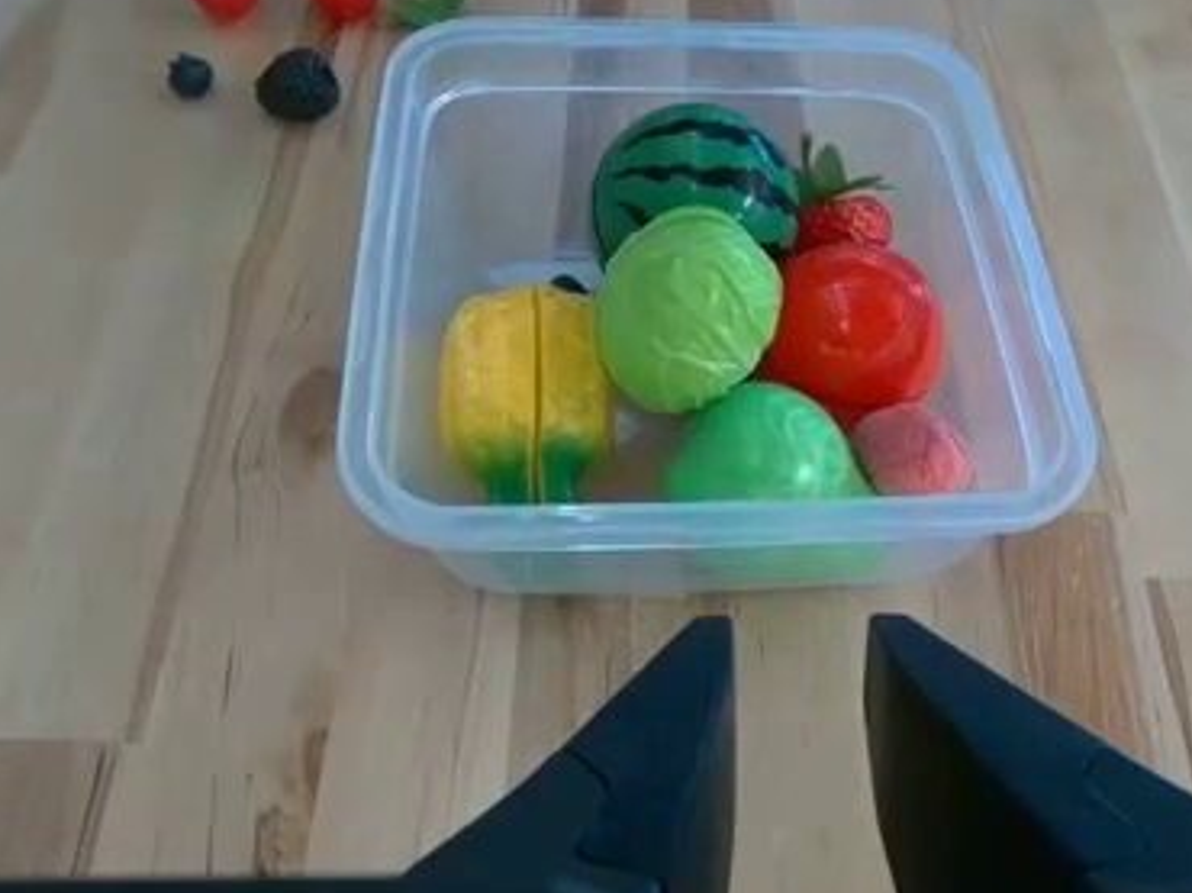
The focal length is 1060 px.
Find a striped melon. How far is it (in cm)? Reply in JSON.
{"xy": [691, 156], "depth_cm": 29.6}
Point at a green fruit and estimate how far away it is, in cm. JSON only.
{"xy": [691, 282], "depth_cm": 25.6}
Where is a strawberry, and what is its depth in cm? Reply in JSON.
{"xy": [842, 217], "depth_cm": 32.1}
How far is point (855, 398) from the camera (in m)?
0.288
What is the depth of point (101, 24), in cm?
39.2
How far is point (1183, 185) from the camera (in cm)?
40.4
